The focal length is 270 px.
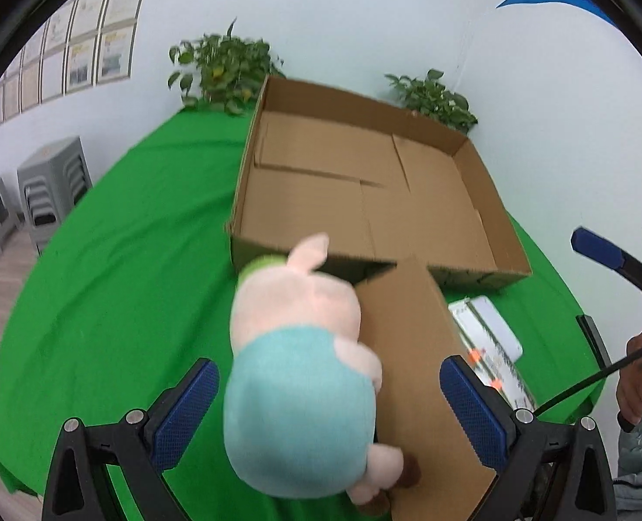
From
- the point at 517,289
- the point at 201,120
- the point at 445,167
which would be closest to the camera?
the point at 517,289

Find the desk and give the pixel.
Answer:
[133, 262]

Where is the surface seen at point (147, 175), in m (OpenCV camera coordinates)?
(-0.346, -0.175, 0.437)

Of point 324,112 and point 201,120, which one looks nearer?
point 324,112

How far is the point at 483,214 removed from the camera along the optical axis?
489 millimetres

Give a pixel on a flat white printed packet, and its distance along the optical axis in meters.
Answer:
(489, 340), 0.279 meters

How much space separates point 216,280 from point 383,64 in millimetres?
1341

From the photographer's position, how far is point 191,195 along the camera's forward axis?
412 millimetres

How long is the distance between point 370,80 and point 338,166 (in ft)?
3.426

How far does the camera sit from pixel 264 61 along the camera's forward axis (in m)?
0.932

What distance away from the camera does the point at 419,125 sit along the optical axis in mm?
530

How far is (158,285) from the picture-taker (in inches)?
10.70

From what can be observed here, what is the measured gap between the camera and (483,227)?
48.7cm

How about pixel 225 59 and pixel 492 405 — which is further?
pixel 225 59

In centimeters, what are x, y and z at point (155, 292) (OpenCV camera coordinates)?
(-19.0, 3.3, 26.5)

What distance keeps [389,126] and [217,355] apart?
55.2 centimetres

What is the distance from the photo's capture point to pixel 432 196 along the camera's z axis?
0.490 meters

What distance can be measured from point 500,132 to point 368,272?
1076mm

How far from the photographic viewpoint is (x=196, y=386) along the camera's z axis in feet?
0.264
